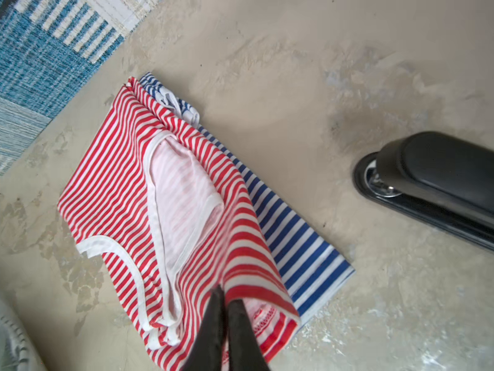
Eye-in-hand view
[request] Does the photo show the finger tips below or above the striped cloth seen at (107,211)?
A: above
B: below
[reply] B
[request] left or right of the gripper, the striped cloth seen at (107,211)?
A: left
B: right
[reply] A
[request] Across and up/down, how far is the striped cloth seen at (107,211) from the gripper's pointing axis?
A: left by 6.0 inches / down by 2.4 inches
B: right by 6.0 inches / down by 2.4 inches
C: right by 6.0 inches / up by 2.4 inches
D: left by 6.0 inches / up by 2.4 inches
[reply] A
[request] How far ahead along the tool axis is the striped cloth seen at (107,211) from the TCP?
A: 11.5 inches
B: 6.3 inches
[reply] B
